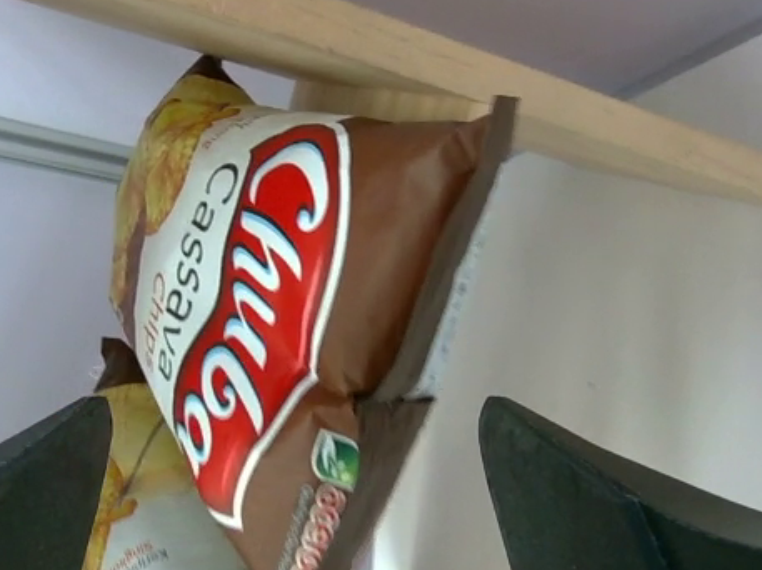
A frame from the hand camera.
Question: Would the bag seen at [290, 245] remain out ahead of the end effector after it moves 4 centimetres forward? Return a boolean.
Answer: True

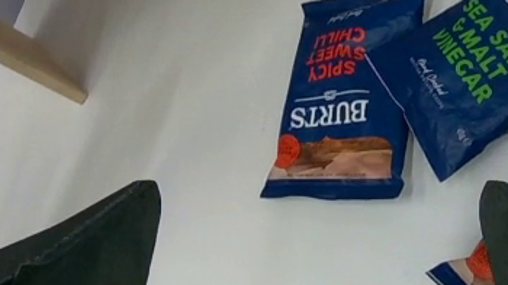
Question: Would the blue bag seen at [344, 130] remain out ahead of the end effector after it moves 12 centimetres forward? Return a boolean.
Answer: True

